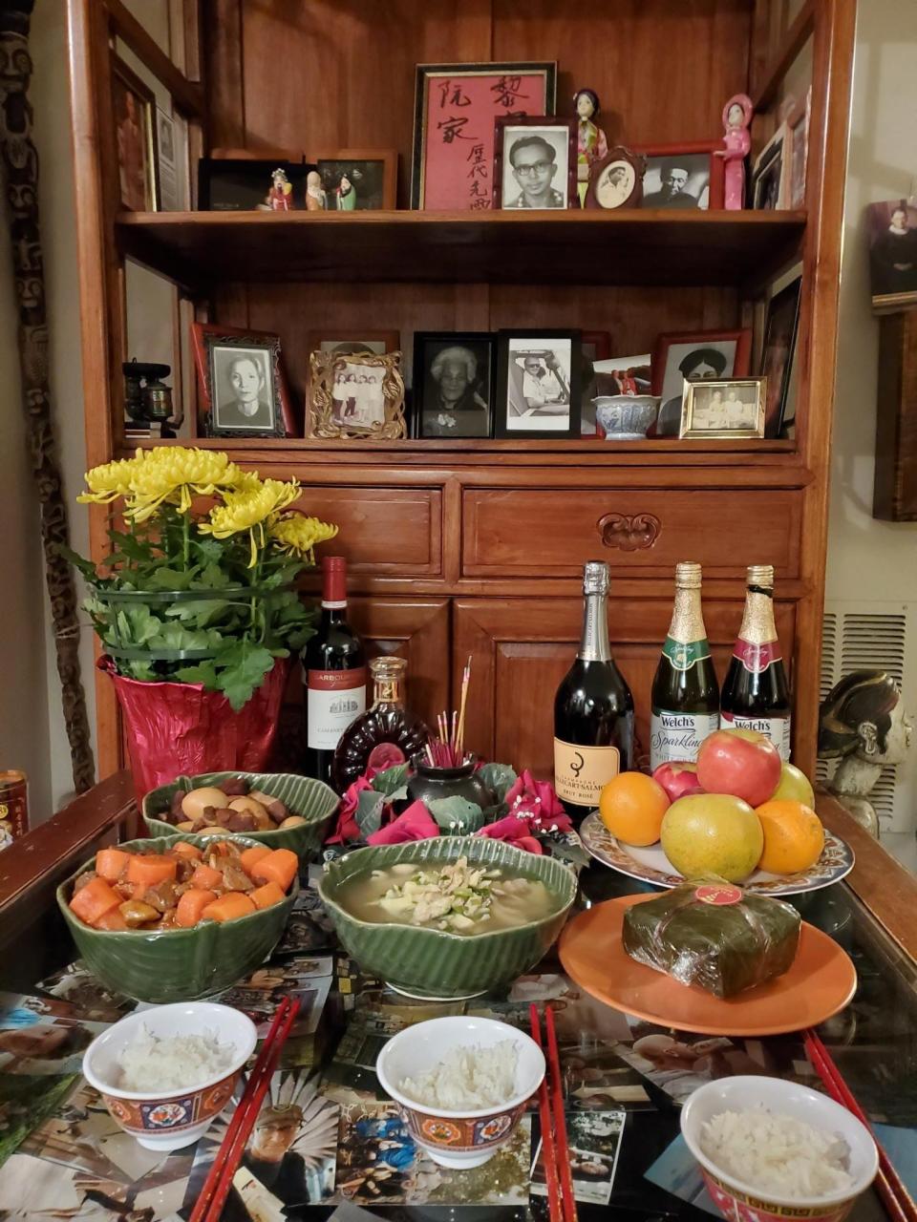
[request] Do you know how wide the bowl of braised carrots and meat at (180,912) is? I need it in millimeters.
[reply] 197 millimeters
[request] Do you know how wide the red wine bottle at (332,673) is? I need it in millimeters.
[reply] 78 millimeters
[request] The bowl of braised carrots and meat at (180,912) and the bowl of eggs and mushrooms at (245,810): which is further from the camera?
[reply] the bowl of eggs and mushrooms
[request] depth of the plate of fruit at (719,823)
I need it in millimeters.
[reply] 1226 millimeters
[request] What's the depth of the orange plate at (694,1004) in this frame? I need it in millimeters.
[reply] 1042 millimeters
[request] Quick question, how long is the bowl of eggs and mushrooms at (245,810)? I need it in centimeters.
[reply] 20.1 centimeters
